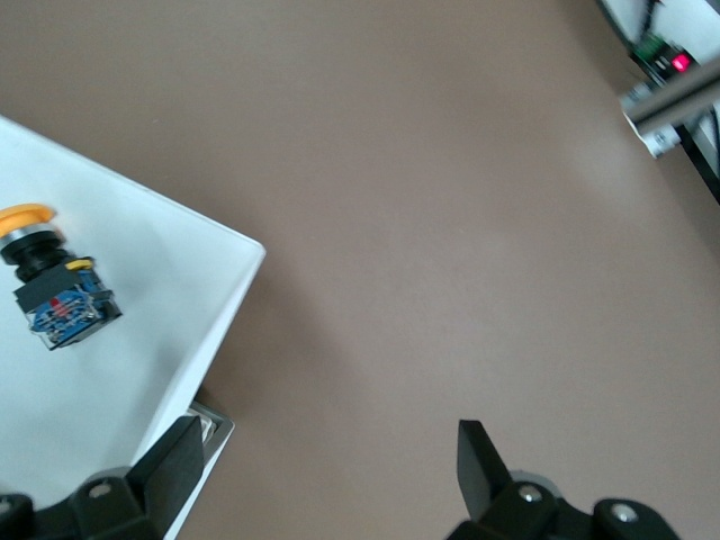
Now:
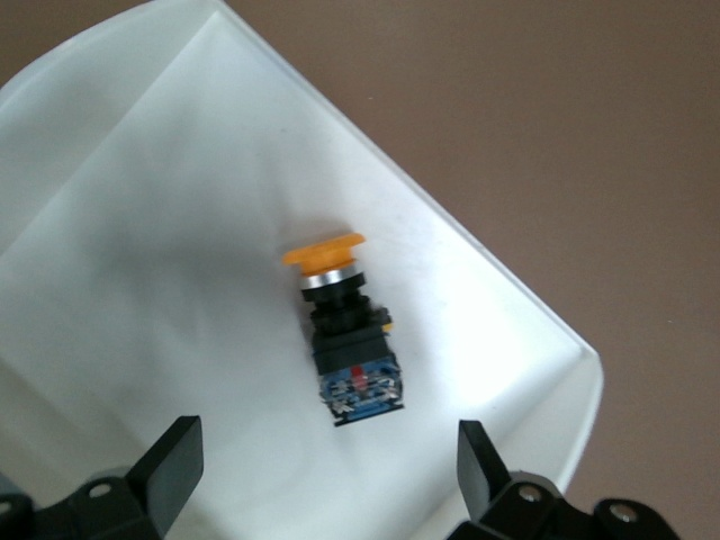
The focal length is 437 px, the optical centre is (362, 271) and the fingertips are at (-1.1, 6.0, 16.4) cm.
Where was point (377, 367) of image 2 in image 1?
[69, 295]
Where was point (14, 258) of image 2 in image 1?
out of view
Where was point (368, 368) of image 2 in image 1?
[62, 297]
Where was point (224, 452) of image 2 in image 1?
out of view
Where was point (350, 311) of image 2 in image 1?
[38, 259]
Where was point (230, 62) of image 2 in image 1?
out of view
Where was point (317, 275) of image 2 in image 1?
[3, 237]
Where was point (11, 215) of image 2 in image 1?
out of view
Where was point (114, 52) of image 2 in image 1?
out of view
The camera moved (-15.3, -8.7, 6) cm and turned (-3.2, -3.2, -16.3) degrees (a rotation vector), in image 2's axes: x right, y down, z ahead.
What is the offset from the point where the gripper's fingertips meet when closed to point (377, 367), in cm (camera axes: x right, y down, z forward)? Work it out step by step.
In image 1: (69, 295)
Lens distortion: small
Without the rotation = (69, 295) rotated by (3.2, 3.2, 16.3) degrees = (110, 193)
Disparity in x = 110 − 377 = -267 px
Pixels from centre = 110 − 362 = -252 px
Depth = (focal length × move right − pixels from centre × move ahead) ÷ disparity = (437 × (-15.3) − (-252) × 6) ÷ (-267) = (-6686.1 − (-1512)) ÷ (-267) = -5174.1 ÷ (-267) = 19.4 cm
Right of the camera = (x − centre x) × depth ÷ focal length = (377 − 362) × 19.4 ÷ 437 = 0.7 cm
Down from the camera = (y − centre y) × depth ÷ focal length = (367 − 271) × 19.4 ÷ 437 = 4.3 cm
From the fingertips = (right, down, depth) − fingertips = (0.7, 4.3, 19.4) − (-1.1, 6.0, 16.4) = (1.8, -1.7, 3.0) cm
Between the fingers? no
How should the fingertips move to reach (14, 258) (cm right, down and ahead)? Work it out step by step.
In image 1: out of view, so can't triangulate
Depth ≈ 20.9 cm
Right of the camera ≈ -16.9 cm
Down from the camera ≈ -0.7 cm
From the fingertips = (right, down, depth) − fingertips = (-16.9, -0.7, 20.9) − (-1.1, 6.0, 16.4) = (-15.8, -6.7, 4.5) cm
Between the fingers? no
